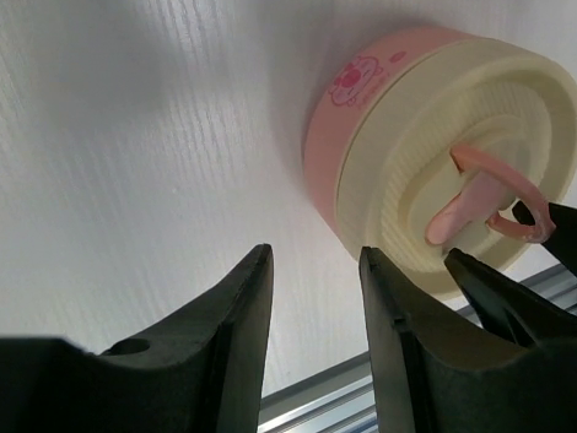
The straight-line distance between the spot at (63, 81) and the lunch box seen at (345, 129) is 10.3 cm.
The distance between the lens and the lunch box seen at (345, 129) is 18.5 cm.
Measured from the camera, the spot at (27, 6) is 15.5 cm away.
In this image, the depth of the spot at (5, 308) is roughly 20.7 cm.
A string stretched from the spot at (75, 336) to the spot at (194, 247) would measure 6.7 cm.
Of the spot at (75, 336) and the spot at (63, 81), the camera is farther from the spot at (75, 336).
